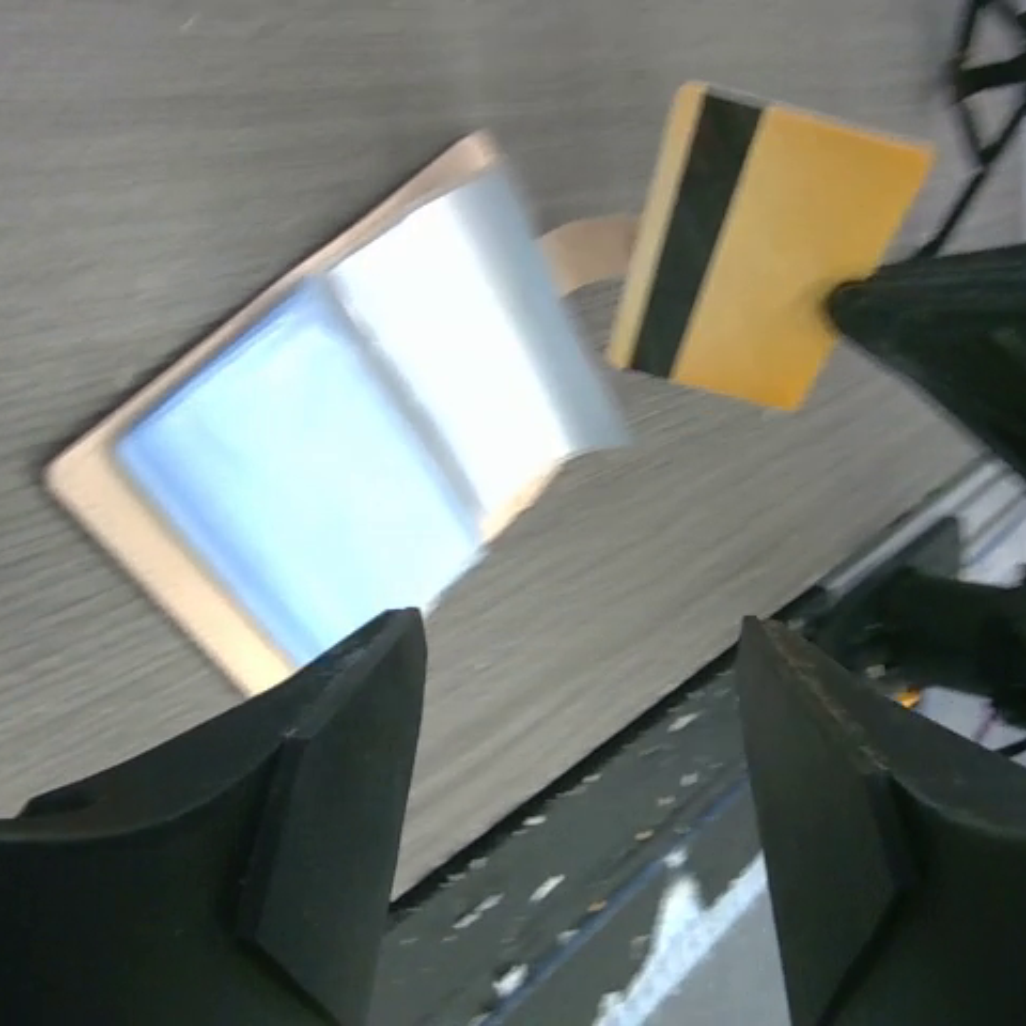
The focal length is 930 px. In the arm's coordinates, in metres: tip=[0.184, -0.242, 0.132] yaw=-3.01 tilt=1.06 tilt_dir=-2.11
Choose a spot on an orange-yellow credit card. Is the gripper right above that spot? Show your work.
Orange-yellow credit card: at (779, 201)
Going straight down, the gripper lands at: (221, 550)
Error right in the picture ≈ 0.073 m
Error up in the picture ≈ 0.079 m
Picture right, in the arm's axes = (cos(yaw), sin(yaw)) = (cos(-3.01), sin(-3.01)) = (-0.991, -0.131)
Picture up, in the arm's axes = (-sin(yaw), cos(yaw)) = (0.131, -0.991)
Move = error right · picture right + error up · picture up = 0.073 · (-0.991, -0.131) + 0.079 · (0.131, -0.991) = (-0.062, -0.088) m
Goal = tip + move = (0.184, -0.242) + (-0.062, -0.088) = (0.122, -0.330) m
Length of the move = √((-0.062)² + (-0.088)²) = 0.108 m
Lined up (within 0.02 m)? 0.108 ≥ 0.02, so no
